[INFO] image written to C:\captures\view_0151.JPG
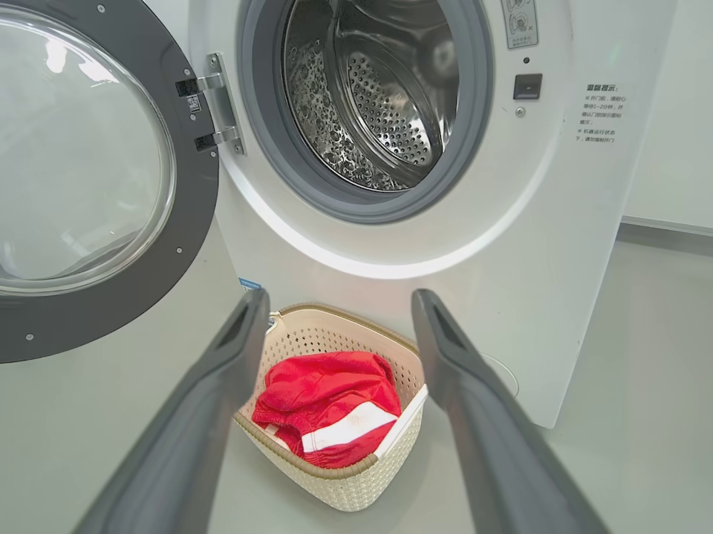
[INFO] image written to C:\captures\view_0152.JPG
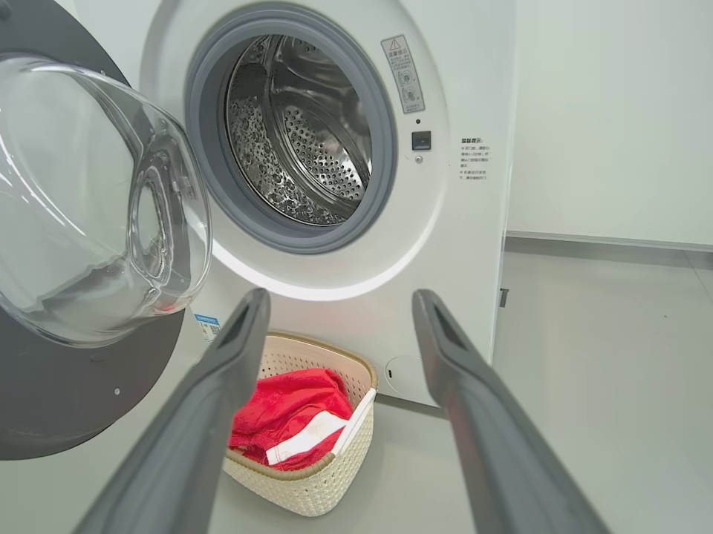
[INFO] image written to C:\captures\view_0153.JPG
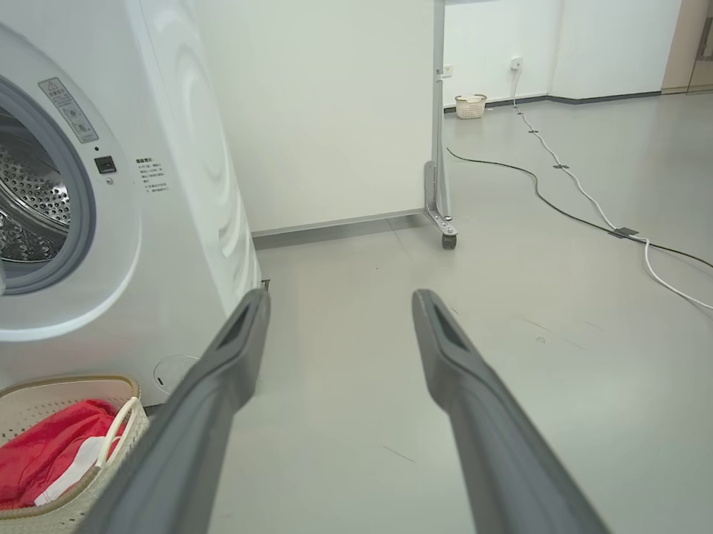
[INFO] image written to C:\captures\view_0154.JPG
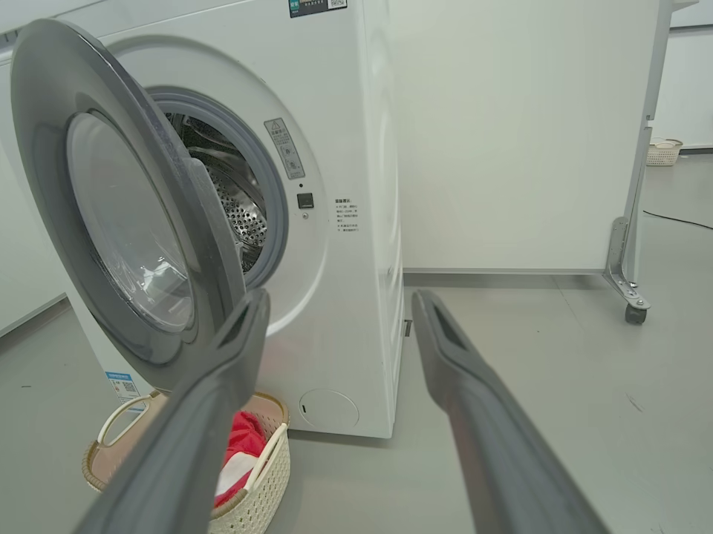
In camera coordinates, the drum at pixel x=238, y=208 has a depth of 23 in.
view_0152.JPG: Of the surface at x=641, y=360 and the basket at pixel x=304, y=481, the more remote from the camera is the surface at x=641, y=360.
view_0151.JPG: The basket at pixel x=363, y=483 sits 17 in from the camera.
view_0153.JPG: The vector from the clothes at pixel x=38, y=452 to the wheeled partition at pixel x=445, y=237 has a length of 45 in.
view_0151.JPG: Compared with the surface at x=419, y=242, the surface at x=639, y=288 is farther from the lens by 13 in.
